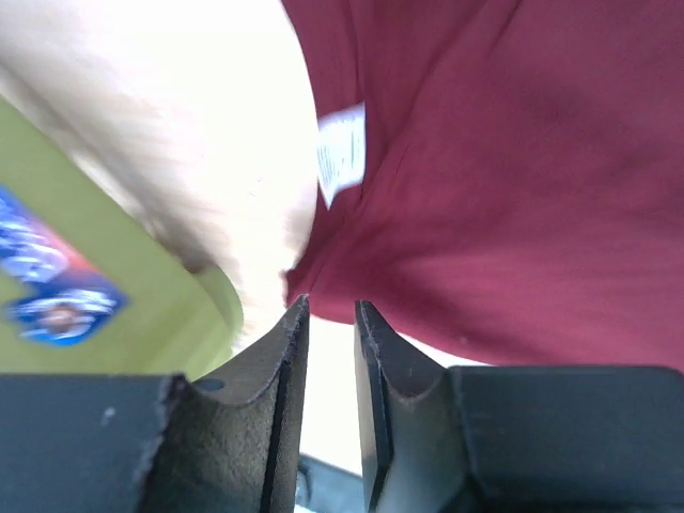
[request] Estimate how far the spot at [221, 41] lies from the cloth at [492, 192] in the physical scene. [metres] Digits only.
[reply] 0.145
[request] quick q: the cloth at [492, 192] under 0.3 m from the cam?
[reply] yep
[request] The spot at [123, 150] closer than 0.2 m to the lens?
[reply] nope
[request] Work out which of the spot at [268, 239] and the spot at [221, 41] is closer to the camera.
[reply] spot at [221, 41]
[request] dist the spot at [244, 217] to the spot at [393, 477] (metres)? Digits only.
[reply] 0.209
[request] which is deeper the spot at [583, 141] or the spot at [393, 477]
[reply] spot at [583, 141]
